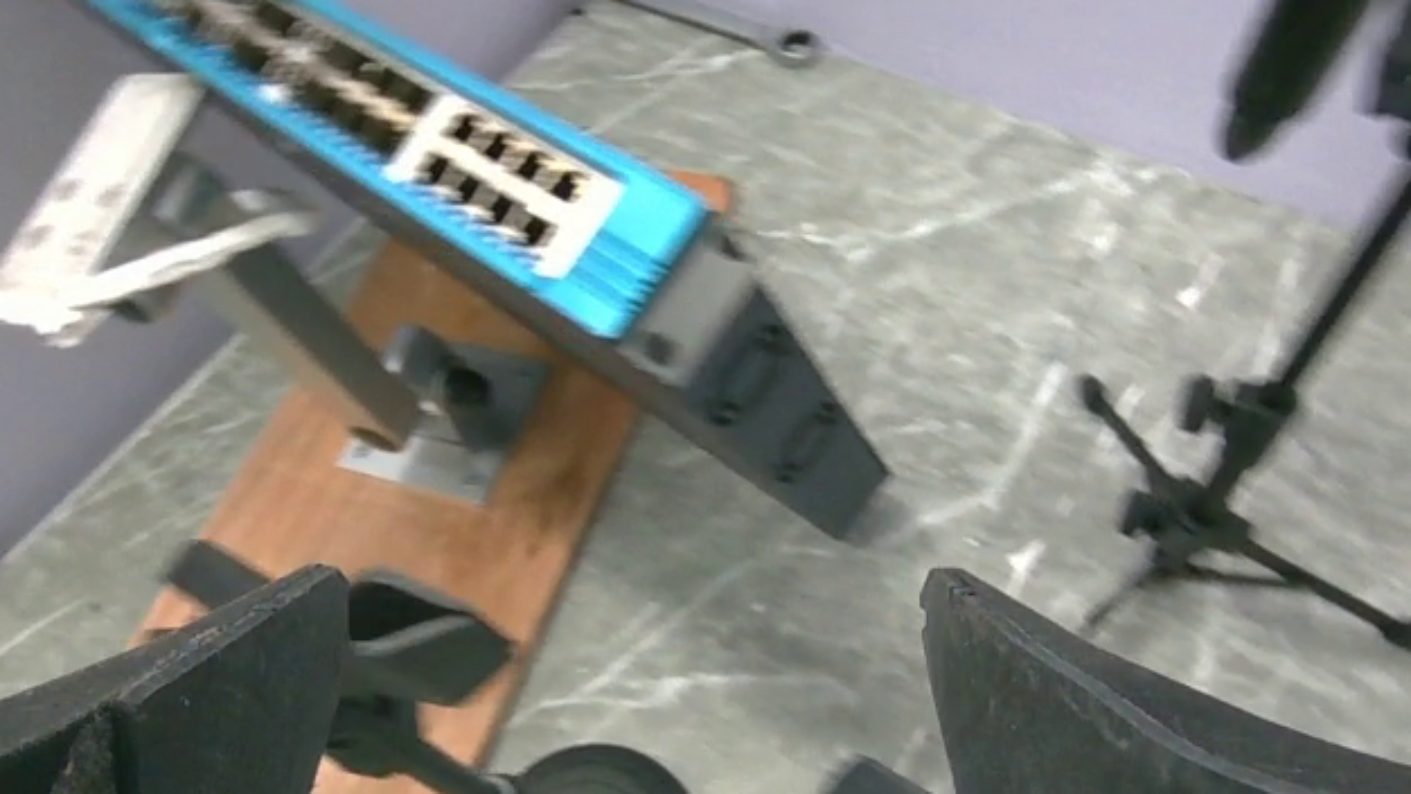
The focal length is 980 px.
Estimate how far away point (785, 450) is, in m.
0.37
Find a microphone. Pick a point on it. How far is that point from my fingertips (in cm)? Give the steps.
Where the fingertips would meet: pixel (629, 587), depth ≈ 14.9 cm
Microphone: pixel (1335, 12), depth ≈ 30.6 cm
Ahead = object depth − fingertip depth = 30.6 − 14.9 = 15.7 cm
Right of the fingertips ≈ 21.8 cm
Down from the fingertips ≈ -16.2 cm
Total distance = √(ahead² + right² + down²) = √(15.7² + 21.8² + (-16.2)²) = 31.4 cm
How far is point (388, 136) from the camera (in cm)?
29.1
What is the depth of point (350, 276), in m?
0.68
